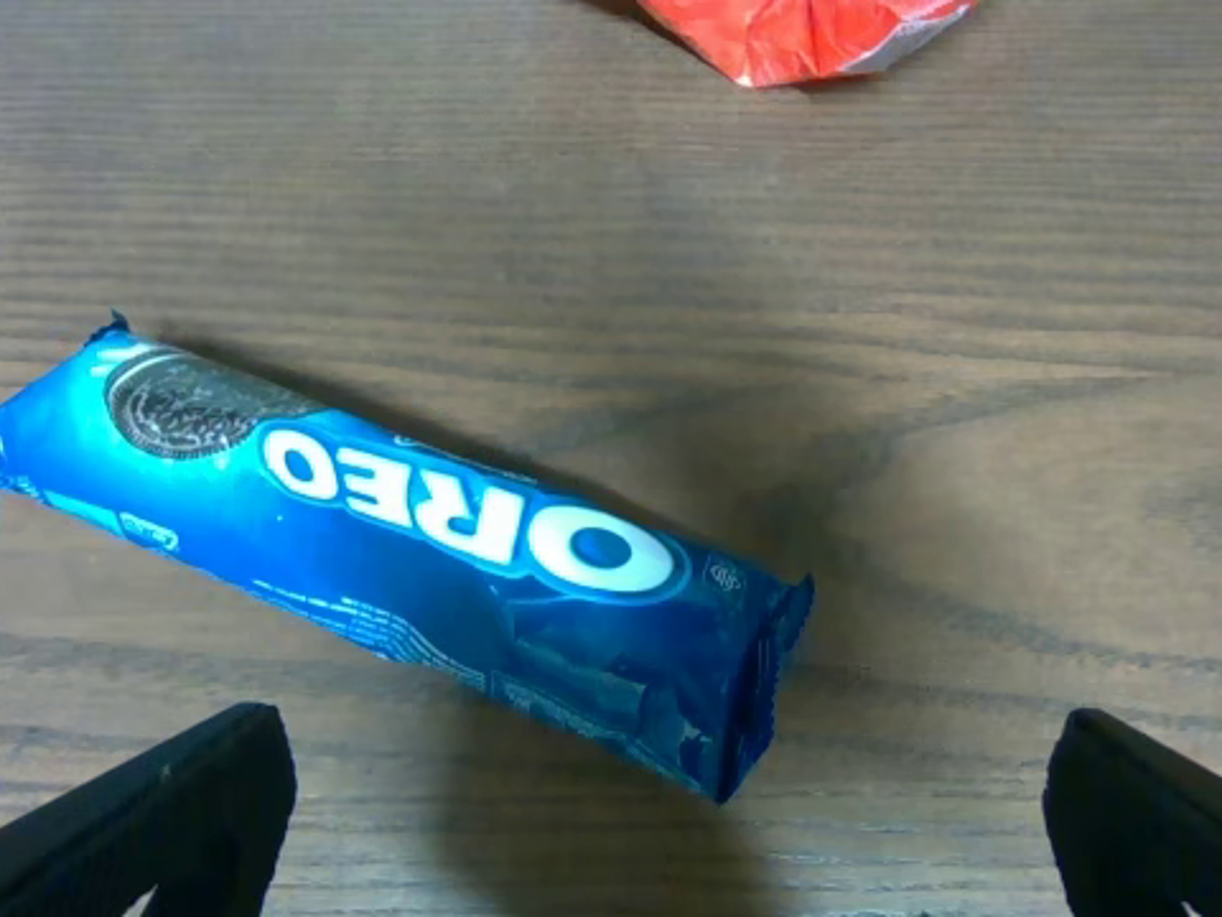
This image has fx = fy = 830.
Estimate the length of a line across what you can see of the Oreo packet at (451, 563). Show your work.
Actual size ≈ 16.9 cm
Endpoints: (27, 389), (773, 696)
Size in pixels = sqrt((773 - 27)^2 + (696 - 389)^2) = 807 px
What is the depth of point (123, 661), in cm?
19.5
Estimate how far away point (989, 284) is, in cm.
22.6
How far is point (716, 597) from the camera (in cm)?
16.3
